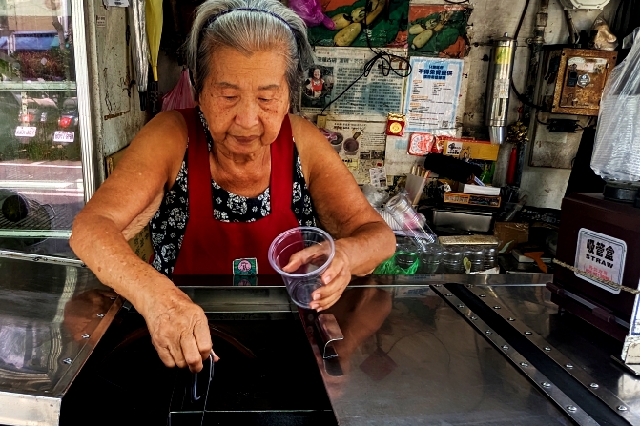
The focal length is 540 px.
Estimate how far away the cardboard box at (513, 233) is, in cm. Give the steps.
Opposite edges: (493, 235), (529, 235)
Actual size ≈ 28.4 cm
Apparent size = 529 − 493 = 36 px
Depth = focal length × actual size ÷ apparent size = 540 × 28.4 ÷ 36 = 426.0 cm
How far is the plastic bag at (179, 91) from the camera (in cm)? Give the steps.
Opposite edges: (183, 68), (183, 109)
Actual size ≈ 29.5 cm
Apparent size = 109 − 68 = 41 px
Depth = focal length × actual size ÷ apparent size = 540 × 29.5 ÷ 41 = 388.5 cm
